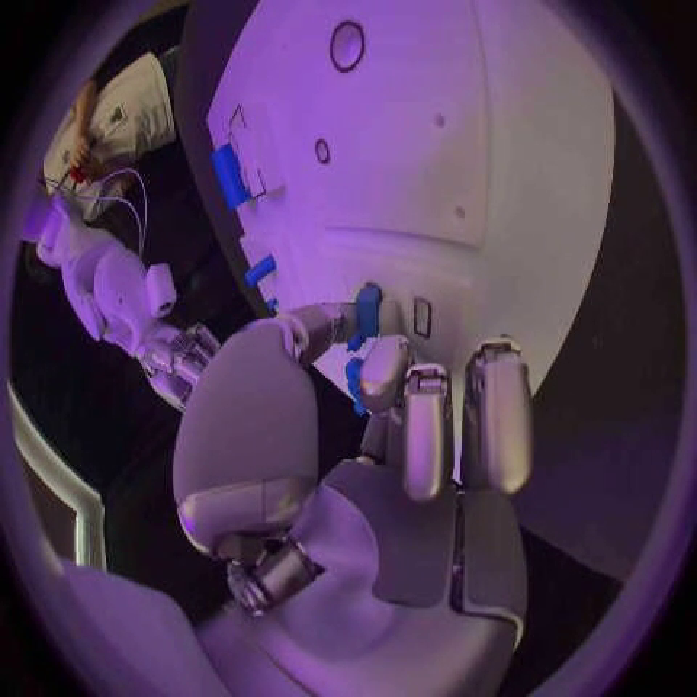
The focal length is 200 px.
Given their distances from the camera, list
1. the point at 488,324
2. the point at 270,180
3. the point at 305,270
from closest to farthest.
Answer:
the point at 488,324 → the point at 270,180 → the point at 305,270

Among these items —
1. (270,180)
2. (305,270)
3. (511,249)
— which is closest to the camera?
(511,249)

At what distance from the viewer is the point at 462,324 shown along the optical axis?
0.095m

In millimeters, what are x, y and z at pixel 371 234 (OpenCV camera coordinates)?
(12, -55, 111)

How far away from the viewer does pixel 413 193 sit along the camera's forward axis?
0.076 m

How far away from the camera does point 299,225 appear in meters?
0.155

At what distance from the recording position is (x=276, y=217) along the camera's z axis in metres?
0.175

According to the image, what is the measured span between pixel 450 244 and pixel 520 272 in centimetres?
3.4

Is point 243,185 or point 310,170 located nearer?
point 310,170

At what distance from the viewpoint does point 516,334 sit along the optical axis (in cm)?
7.6

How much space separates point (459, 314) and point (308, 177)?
0.391 feet

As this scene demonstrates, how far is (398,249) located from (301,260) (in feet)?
0.373

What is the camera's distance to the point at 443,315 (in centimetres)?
10.1

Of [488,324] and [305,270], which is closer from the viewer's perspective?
[488,324]

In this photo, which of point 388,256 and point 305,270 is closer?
point 388,256

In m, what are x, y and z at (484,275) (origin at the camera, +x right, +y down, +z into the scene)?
(0.061, -0.027, 0.075)

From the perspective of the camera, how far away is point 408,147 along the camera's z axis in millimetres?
65

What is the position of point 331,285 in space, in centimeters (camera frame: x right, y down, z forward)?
(-1.6, -4.4, 16.7)

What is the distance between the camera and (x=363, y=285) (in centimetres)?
13.6

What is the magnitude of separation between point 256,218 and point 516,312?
0.269m

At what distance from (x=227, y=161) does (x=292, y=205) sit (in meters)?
0.102

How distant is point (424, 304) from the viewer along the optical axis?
107mm

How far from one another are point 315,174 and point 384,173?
0.179 ft
